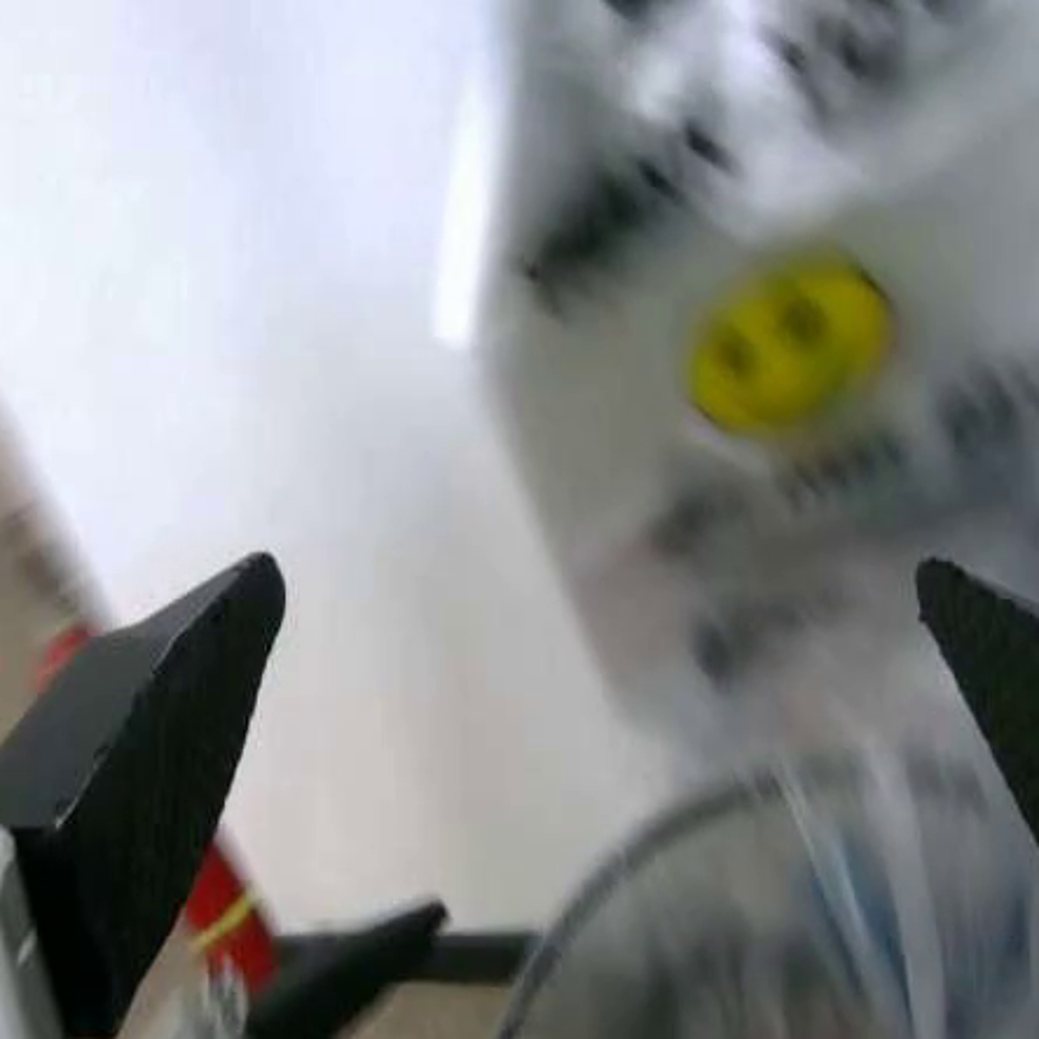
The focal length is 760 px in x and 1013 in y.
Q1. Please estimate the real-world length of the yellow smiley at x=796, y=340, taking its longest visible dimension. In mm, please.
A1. 100

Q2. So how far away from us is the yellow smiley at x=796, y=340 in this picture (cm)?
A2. 36.2

